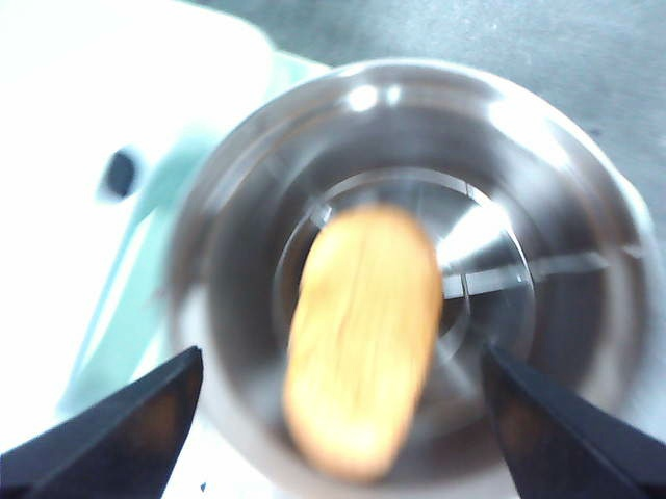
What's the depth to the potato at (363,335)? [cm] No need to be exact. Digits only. 16
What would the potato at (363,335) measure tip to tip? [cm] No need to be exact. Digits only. 10
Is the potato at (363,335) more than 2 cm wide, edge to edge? yes
